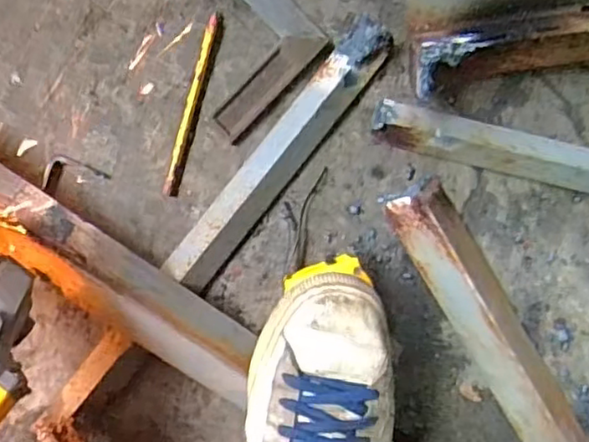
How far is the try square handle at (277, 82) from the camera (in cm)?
50.8
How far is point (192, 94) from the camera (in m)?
0.497
